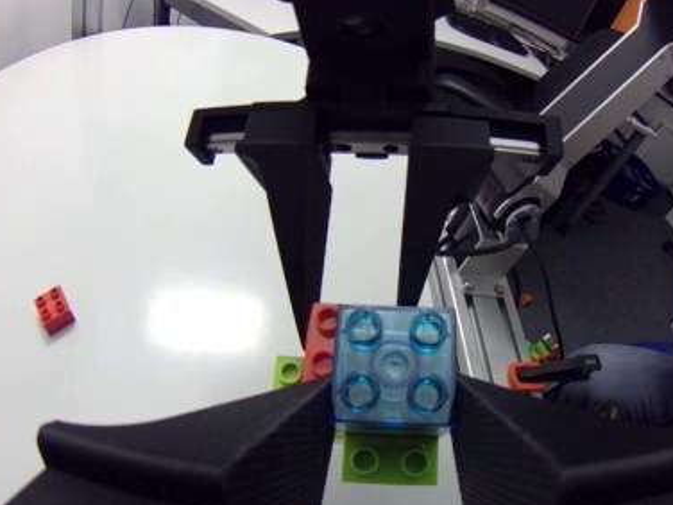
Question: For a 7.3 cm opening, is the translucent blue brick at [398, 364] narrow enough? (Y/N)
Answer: Y

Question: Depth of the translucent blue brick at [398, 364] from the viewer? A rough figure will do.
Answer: 10 cm

